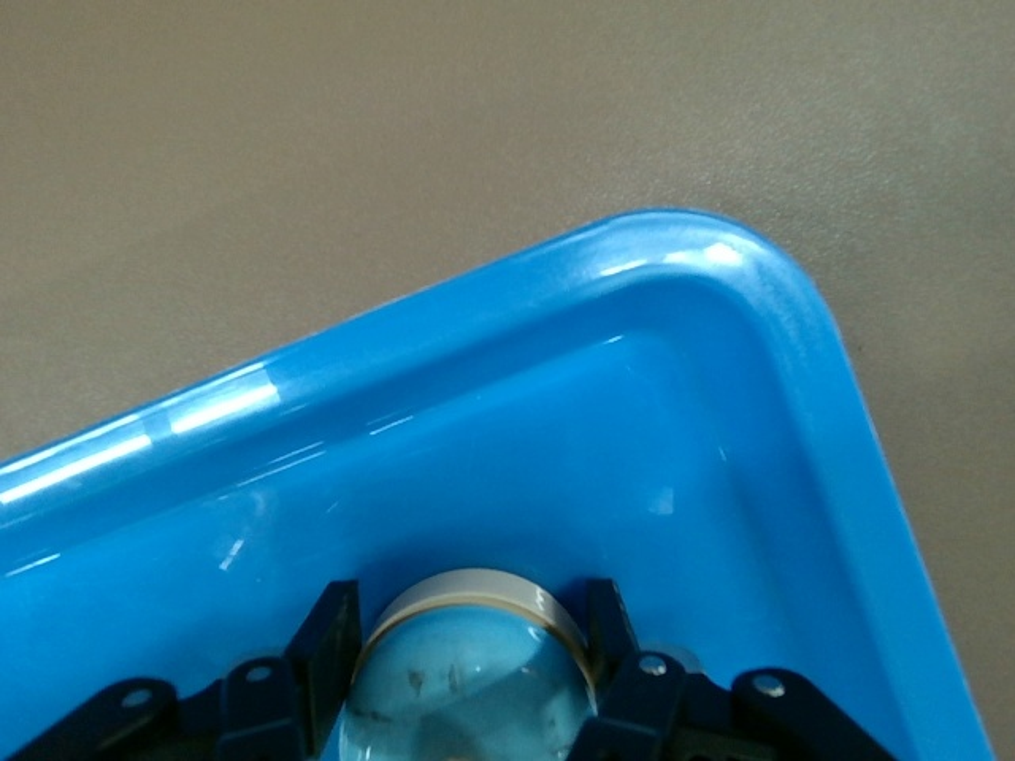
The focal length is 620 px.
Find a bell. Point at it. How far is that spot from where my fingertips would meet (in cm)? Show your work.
Where the fingertips would meet: pixel (470, 606), depth ≈ 16.4 cm
Bell: pixel (468, 673), depth ≈ 12.6 cm
Ahead = object depth - fingertip depth = 12.6 - 16.4 = -3.8 cm
Right of the fingertips ≈ 0.2 cm
Down from the fingertips ≈ 0.0 cm
Straight-line distance = √(ahead² + right² + down²) = √((-3.8)² + 0.2² + 0.0²) = 3.8 cm
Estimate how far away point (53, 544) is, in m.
0.16
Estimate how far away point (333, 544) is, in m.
0.16
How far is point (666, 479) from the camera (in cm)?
15.5
